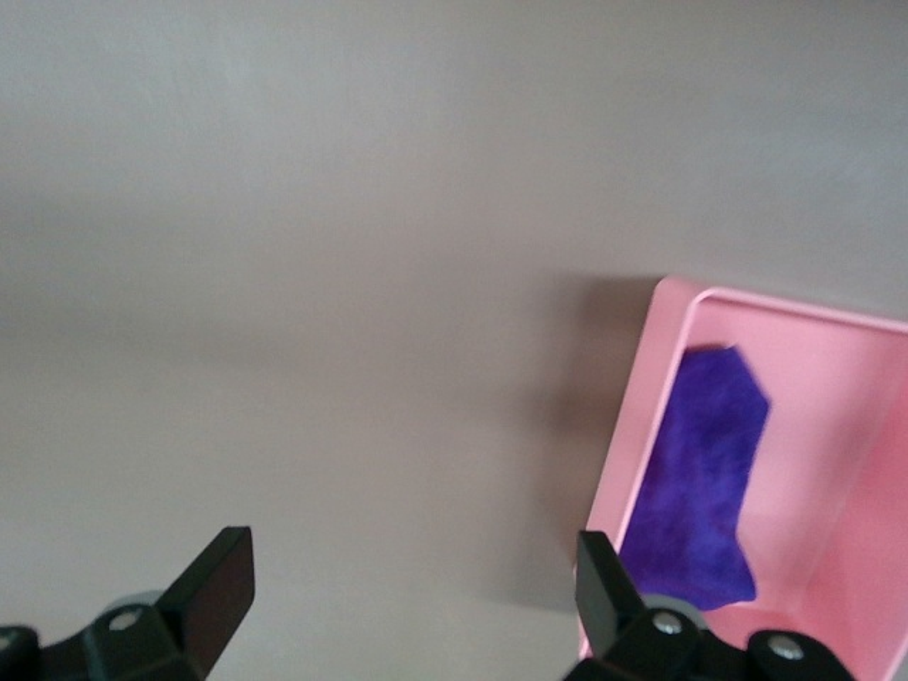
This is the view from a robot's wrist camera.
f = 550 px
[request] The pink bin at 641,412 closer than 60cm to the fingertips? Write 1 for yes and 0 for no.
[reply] 1
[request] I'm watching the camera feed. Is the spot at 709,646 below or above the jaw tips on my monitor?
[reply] below
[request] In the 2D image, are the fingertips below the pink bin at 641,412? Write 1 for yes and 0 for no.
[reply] 1
